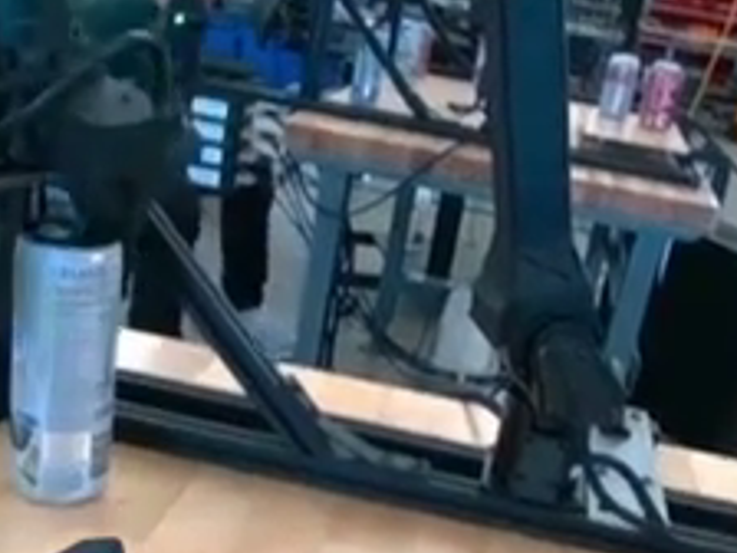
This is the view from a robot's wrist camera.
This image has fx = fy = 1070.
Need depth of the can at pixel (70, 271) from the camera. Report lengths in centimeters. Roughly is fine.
56
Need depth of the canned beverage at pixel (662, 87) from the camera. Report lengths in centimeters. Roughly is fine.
223
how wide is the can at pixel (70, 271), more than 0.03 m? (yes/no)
Yes
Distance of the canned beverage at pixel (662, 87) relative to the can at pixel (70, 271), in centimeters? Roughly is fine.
195
